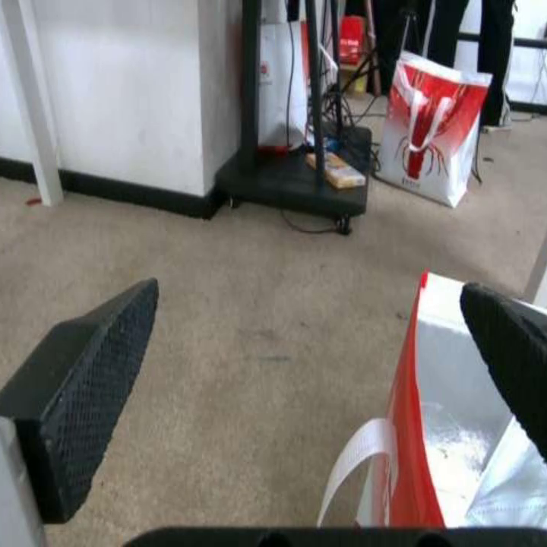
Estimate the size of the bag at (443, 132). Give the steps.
Real size: about 27.9 cm
Edges: (386, 120), (476, 139)
Size in the image = sqrt((476 - 386)^2 + (139 - 120)^2) = 92 px
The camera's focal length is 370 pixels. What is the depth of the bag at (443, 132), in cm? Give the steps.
Depth = focal length * real size / size in the image = 370 * 27.9 / 92 = 112.2 cm
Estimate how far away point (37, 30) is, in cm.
91.4
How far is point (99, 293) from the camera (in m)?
0.744
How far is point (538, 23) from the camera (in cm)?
231.3
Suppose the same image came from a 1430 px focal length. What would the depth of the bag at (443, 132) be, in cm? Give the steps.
Depth = focal length * real size / size in the image = 1430 * 27.9 / 92 = 433.7 cm
